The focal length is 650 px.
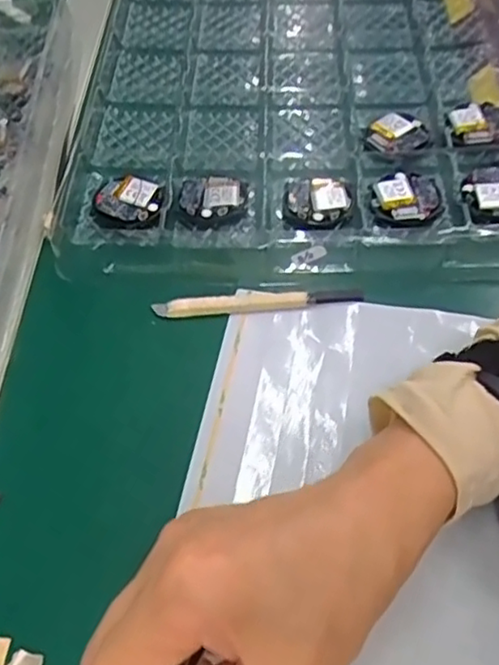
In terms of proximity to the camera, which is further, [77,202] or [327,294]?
[77,202]

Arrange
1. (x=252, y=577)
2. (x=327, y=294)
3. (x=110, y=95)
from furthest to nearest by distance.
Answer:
(x=110, y=95) > (x=327, y=294) > (x=252, y=577)

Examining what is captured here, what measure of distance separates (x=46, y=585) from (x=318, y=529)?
17.2cm

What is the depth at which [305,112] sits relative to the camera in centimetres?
45.1

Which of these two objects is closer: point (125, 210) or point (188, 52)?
point (125, 210)

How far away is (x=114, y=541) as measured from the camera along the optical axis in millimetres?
334

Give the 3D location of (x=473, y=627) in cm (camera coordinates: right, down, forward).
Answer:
(9.1, 12.0, 26.1)

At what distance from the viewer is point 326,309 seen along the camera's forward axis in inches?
13.99

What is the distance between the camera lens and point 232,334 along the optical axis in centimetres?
35.1

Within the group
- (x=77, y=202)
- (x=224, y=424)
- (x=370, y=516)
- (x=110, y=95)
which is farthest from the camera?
(x=110, y=95)

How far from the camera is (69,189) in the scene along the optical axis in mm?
410

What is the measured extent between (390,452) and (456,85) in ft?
1.112

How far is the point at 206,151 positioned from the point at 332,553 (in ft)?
1.003

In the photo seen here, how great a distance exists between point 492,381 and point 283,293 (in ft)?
0.462

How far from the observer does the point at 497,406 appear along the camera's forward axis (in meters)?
0.240

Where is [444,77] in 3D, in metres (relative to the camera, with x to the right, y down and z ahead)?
(0.143, -0.187, 0.469)

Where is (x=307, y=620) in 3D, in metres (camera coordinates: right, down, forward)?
(0.017, 0.085, 0.192)

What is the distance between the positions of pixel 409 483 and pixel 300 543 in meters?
0.046

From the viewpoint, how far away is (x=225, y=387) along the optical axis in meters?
0.332

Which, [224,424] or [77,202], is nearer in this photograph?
[224,424]

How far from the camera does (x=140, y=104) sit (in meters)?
0.465

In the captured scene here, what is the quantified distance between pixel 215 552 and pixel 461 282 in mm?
230

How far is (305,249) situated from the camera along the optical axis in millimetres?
364
